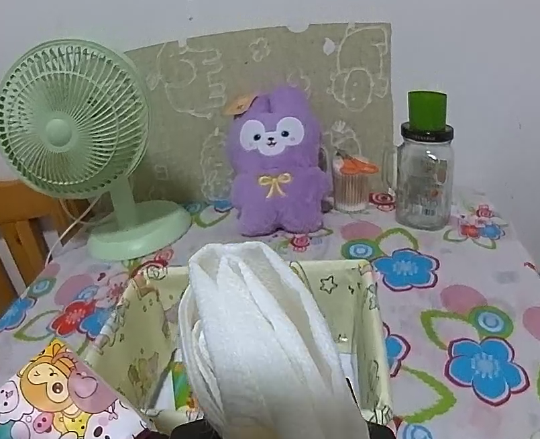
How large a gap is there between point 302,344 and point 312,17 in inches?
24.10

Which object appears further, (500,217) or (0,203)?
(0,203)

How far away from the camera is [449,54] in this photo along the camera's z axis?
57.2 centimetres

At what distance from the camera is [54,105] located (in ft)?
1.42

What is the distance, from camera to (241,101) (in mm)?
621

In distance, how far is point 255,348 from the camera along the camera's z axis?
64mm

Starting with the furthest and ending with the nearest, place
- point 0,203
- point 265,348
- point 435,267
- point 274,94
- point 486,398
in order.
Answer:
point 0,203 → point 274,94 → point 435,267 → point 486,398 → point 265,348

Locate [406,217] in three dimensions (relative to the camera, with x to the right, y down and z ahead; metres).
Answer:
(0.188, -0.007, 0.552)

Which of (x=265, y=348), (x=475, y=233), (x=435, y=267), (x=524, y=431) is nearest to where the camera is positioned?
(x=265, y=348)

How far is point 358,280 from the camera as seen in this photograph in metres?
0.32

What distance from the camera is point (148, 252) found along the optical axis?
1.899 feet

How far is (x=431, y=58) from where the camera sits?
579mm

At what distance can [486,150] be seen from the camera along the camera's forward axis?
62.9 cm

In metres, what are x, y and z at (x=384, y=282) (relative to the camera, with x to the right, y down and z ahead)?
(0.129, 0.070, 0.450)

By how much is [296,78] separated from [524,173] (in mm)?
427

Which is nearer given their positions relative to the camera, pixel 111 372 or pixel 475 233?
pixel 111 372

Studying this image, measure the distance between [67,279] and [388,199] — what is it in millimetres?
508

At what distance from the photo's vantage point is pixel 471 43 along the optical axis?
55.8 centimetres

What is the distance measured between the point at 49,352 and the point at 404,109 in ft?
2.03

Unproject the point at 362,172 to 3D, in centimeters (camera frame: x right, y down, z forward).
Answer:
(12.5, -6.5, 55.1)

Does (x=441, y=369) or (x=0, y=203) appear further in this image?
(x=0, y=203)

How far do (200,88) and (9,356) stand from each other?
48.1cm

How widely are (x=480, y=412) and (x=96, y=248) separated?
552mm
